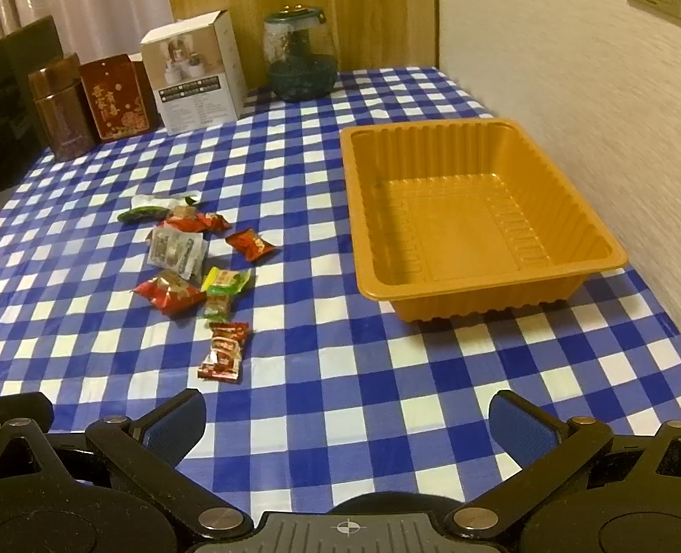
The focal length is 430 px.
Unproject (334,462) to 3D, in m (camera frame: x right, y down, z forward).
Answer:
(-0.004, 0.123, 0.271)

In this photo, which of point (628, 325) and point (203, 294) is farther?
point (203, 294)

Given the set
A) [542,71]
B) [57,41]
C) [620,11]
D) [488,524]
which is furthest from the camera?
[57,41]

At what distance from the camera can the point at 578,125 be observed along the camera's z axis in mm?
421

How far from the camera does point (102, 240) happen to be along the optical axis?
1.622ft

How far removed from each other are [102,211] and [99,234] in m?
0.057

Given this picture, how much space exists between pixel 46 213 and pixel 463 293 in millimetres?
618

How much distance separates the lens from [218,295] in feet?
1.252

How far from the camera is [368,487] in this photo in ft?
0.839

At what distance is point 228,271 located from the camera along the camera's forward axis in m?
0.405

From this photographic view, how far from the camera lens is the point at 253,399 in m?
0.314

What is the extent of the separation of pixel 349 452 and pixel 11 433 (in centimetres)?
23.7

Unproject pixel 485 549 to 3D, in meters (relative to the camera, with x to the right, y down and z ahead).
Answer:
(0.020, 0.037, 0.049)

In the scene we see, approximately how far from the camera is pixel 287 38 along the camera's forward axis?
2.074 ft

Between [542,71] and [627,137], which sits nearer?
[627,137]

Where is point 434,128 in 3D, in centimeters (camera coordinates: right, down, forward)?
(10.8, -17.1, 47.5)

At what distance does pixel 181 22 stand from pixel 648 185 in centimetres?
72.2

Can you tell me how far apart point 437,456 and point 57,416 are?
1.043 feet

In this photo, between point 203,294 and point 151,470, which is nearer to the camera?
point 151,470

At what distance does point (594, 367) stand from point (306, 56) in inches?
25.15

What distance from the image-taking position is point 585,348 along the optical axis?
1.014ft

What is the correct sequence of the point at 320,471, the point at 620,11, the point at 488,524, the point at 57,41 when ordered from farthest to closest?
the point at 57,41
the point at 620,11
the point at 320,471
the point at 488,524

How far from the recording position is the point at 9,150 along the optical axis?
0.835 meters
